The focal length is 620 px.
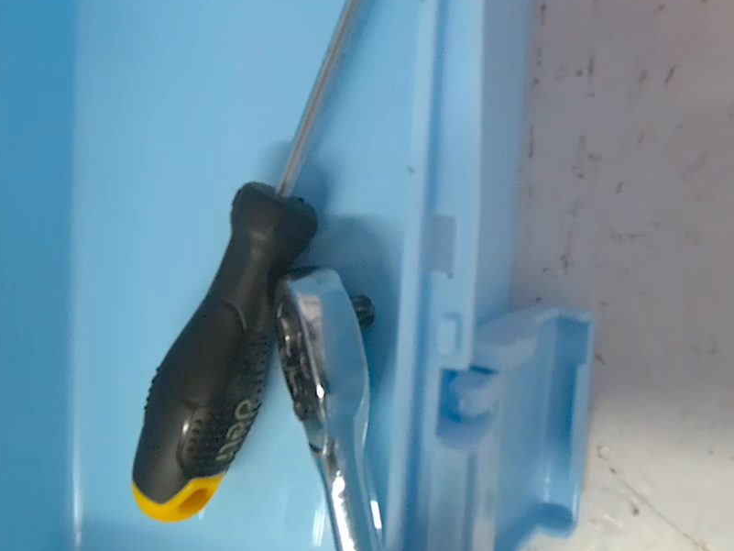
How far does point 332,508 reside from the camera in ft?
0.505

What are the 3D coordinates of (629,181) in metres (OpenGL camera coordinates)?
(0.062, 0.021, -0.137)

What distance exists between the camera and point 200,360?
15.6 cm

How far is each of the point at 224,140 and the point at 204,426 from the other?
0.071 m

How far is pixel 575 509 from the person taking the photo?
0.463 feet

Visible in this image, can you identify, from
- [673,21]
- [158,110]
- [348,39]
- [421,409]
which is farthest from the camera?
[158,110]

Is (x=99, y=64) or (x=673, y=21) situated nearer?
(x=673, y=21)

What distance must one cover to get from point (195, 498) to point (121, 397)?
0.151 feet

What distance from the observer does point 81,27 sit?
0.629 feet

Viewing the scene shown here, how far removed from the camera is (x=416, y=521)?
82mm

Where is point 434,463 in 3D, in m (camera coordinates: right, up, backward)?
(0.009, -0.023, -0.081)

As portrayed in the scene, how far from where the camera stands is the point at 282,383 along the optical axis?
0.564ft

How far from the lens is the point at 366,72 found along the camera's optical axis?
0.156 meters

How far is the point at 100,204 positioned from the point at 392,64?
10.0 cm

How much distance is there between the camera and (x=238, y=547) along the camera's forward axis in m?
0.182

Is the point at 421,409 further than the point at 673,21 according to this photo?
No

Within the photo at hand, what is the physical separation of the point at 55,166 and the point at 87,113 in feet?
0.057

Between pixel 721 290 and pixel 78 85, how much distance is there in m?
0.186

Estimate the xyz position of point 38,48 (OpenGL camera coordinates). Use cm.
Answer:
(-9.1, 6.0, -18.5)

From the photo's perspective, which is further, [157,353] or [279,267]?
[157,353]

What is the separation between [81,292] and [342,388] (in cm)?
9.8

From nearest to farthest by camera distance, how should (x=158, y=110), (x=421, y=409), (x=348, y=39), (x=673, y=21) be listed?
(x=421, y=409), (x=673, y=21), (x=348, y=39), (x=158, y=110)

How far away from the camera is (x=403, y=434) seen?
82 mm
